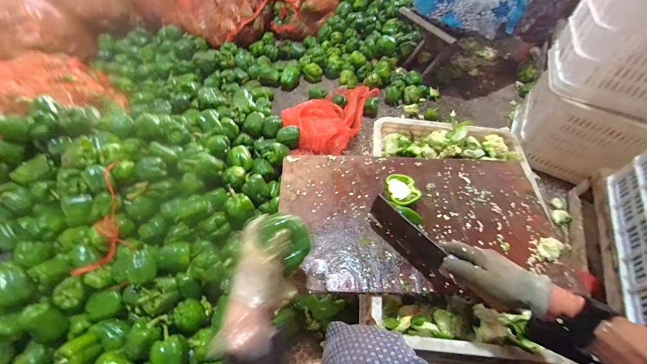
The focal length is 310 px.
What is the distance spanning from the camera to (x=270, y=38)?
62.23 inches

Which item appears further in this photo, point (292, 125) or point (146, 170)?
point (292, 125)

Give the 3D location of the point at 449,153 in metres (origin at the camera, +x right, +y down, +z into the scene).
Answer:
(0.302, -0.069, 0.734)

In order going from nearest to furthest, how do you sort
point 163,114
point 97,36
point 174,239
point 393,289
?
1. point 393,289
2. point 174,239
3. point 163,114
4. point 97,36

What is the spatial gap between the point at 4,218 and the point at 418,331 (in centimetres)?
102.7

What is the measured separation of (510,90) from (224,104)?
134.0 centimetres

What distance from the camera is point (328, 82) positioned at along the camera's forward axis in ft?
4.622

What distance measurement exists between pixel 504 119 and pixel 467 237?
3.239 feet

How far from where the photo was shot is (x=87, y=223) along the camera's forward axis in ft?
2.568

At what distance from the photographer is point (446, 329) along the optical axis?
1.643ft

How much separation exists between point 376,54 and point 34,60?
1319 mm

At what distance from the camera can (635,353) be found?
1.059 ft

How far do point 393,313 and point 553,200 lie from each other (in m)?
0.834

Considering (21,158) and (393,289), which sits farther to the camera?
(21,158)

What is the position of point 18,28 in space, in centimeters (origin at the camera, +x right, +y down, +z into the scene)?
(-113.0, -56.8, 113.1)

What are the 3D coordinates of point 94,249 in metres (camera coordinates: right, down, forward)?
(-0.566, 0.168, 0.755)

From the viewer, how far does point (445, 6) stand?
4.073 feet

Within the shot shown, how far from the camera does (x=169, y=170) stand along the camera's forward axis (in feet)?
2.737

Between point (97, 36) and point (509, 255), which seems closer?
point (509, 255)

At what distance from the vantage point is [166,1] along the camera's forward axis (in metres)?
1.417

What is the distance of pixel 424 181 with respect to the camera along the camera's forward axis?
0.660 metres

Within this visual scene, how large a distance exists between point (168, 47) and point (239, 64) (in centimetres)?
31.2

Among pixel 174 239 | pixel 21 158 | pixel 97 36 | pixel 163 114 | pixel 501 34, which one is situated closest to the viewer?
pixel 174 239
